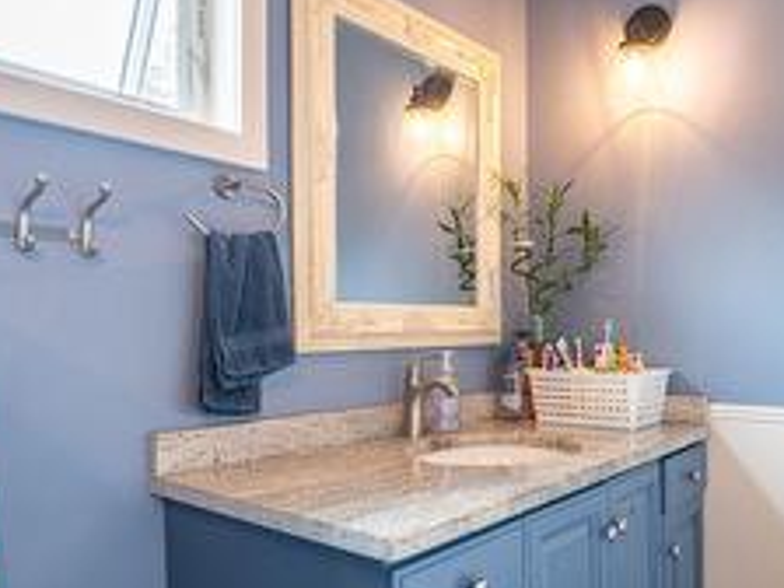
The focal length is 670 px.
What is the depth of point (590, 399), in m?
1.878
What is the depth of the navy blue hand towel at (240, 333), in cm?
135.4
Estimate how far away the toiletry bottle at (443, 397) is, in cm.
177.1
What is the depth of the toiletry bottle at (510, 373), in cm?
216.7
